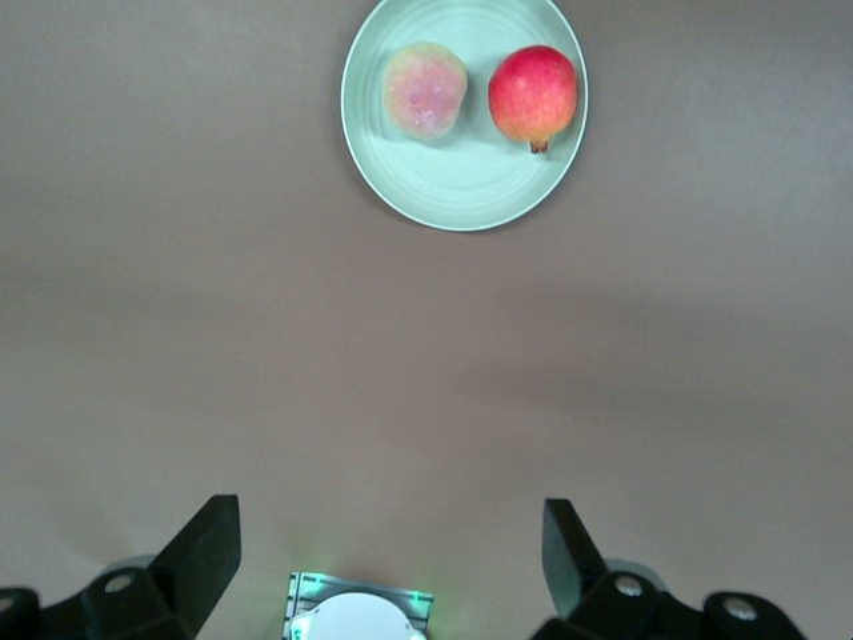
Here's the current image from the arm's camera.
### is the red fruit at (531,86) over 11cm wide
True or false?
False.

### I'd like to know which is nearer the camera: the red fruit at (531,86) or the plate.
red fruit

